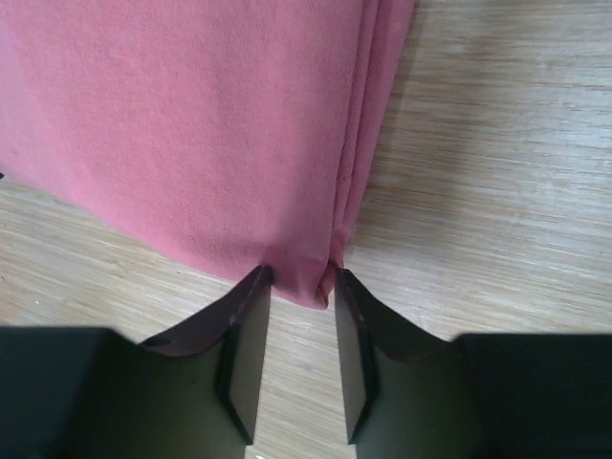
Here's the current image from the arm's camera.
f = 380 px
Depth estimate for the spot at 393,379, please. Around 4.9 cm
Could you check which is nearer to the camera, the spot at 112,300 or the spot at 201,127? The spot at 201,127
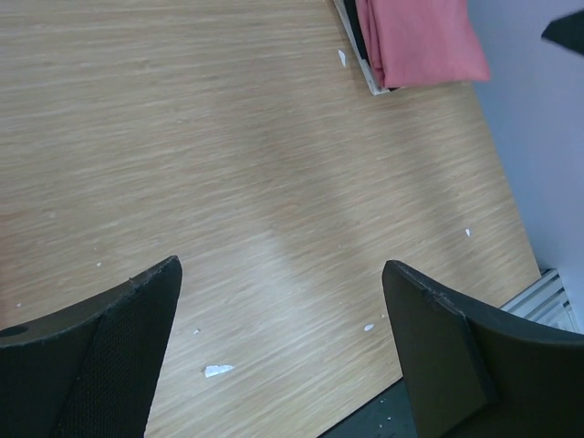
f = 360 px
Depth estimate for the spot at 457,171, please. Around 66.8 cm
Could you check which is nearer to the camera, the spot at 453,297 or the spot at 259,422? The spot at 453,297
